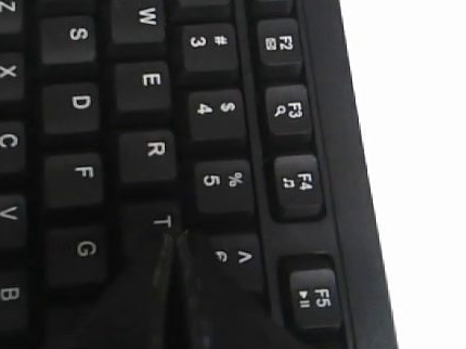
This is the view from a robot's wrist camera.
Gripper frame: the keyboard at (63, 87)'s up/down offset from the tool axis?
a) down 4 cm
b) up 4 cm
=> b)
Figure out whether the keyboard lies left or right of the hand.
a) left
b) right
=> a)
Moving forward 5 cm along where it's aimed, does the hand stay short of the keyboard?
a) Yes
b) No
=> b)
